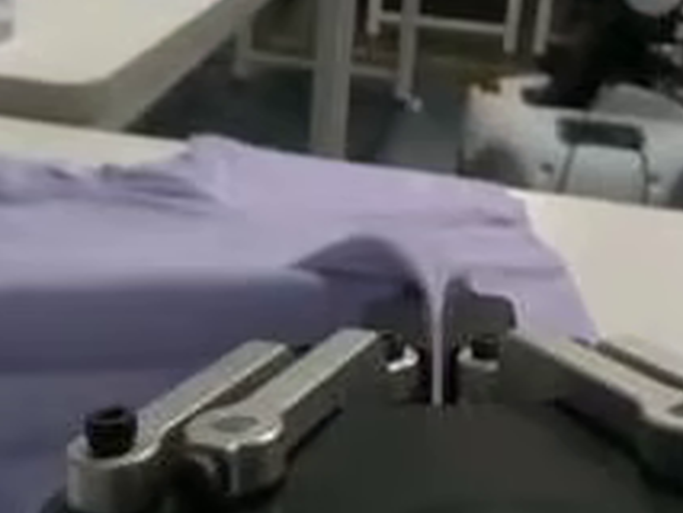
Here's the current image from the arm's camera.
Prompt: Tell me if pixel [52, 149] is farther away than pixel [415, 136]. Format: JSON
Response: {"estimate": false}

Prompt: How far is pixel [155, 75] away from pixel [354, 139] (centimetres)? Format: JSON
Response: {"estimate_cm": 201.7}

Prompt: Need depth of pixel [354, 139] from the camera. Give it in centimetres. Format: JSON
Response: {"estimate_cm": 276.0}

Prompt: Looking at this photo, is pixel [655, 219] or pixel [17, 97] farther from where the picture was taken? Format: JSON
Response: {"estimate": "pixel [17, 97]"}

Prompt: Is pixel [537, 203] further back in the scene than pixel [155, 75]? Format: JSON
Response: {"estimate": false}

